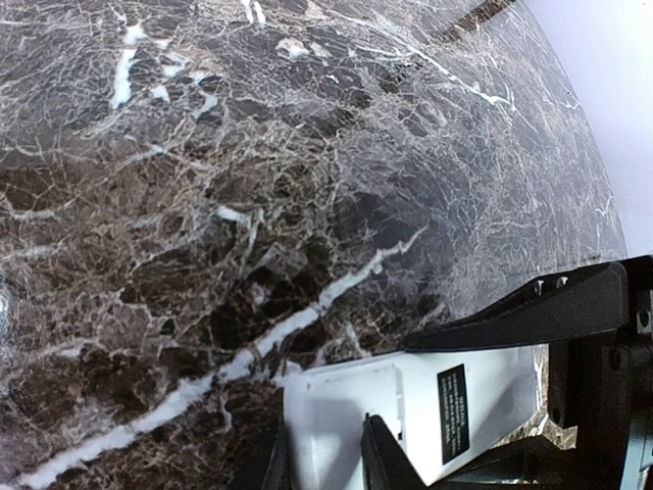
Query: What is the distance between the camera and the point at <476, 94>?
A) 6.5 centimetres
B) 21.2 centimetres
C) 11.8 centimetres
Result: B) 21.2 centimetres
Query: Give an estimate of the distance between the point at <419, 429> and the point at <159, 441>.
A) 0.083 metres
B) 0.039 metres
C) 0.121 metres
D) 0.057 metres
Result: A) 0.083 metres
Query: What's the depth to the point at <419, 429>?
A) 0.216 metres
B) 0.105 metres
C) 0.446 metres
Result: B) 0.105 metres
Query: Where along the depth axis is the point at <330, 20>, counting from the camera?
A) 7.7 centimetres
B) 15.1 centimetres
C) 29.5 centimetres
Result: B) 15.1 centimetres
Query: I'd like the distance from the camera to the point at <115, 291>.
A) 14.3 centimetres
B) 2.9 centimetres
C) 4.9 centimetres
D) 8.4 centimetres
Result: D) 8.4 centimetres
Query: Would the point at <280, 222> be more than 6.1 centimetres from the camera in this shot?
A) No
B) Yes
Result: B) Yes
